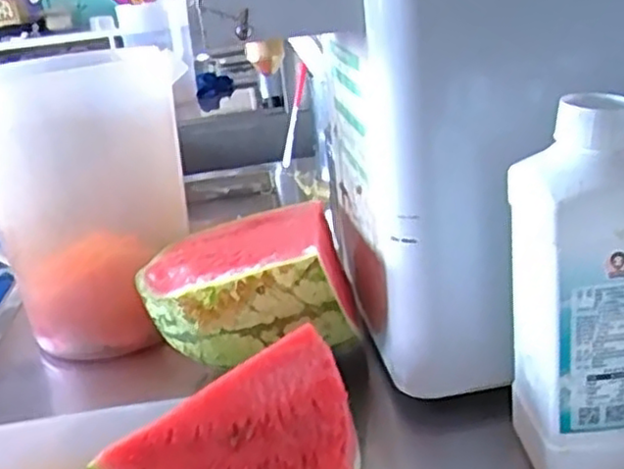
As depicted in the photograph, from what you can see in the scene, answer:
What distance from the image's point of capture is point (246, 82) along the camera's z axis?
247.6 cm

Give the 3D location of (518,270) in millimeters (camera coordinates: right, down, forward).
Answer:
(129, 22, 437)

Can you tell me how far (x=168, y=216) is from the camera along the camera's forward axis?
696 millimetres

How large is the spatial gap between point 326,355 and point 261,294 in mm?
95

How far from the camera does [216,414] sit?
1.410 ft

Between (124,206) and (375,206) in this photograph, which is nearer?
(375,206)

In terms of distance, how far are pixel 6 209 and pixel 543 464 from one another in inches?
19.11

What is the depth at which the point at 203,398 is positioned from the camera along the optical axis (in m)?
0.435

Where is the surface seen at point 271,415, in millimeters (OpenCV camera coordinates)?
(-24, 109, 425)

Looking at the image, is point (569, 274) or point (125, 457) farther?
point (125, 457)

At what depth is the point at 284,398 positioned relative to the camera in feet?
1.399

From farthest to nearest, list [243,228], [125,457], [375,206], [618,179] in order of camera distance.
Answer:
[243,228]
[375,206]
[125,457]
[618,179]

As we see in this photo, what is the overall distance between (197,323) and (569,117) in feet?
0.999

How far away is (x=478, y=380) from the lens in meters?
0.517

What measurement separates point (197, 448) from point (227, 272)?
0.468 feet

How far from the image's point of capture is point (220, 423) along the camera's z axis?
0.427 metres

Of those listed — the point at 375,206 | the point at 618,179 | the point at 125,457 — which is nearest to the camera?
the point at 618,179

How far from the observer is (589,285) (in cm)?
38.2

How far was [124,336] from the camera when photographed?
2.173 feet

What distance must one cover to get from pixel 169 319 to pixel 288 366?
0.148 meters

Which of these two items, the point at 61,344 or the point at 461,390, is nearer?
the point at 461,390

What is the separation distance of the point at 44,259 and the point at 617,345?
48.4cm

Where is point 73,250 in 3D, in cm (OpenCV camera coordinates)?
(-22.1, 1.5, 64.9)
